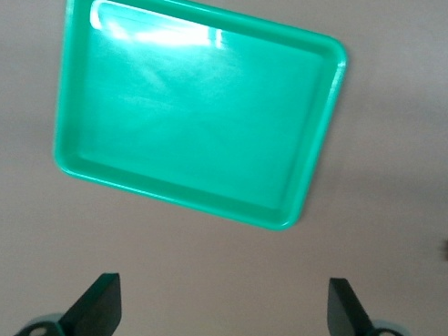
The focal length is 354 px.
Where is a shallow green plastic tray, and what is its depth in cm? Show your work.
Pixel: (180, 201)
Edges: (60, 70), (323, 139)
Size in pixels = sqrt((323 - 60)^2 + (139 - 70)^2) = 272 px
Physical size ≈ 33.8 cm
Distance from the camera = focal length * physical size / size in pixels = 354 * 33.8 / 272 = 44.0 cm
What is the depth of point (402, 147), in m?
0.459
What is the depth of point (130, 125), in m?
0.474
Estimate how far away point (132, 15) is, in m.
0.433
